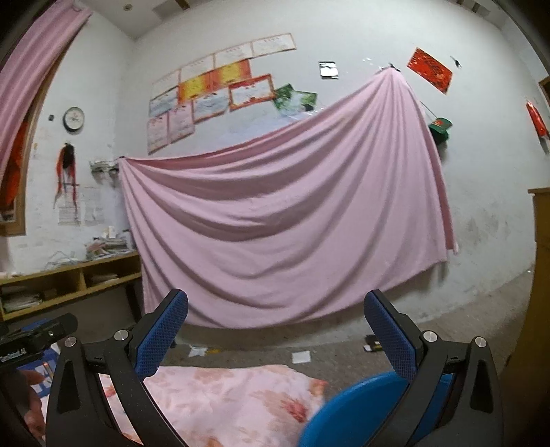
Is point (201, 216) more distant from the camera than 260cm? No
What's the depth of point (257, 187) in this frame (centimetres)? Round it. Approximately 101cm
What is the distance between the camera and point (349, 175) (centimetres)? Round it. Approximately 93cm
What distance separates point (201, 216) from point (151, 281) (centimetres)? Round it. Approximately 51cm
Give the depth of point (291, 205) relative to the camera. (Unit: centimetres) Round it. Approximately 97cm
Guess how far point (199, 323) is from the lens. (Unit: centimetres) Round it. Approximately 103cm
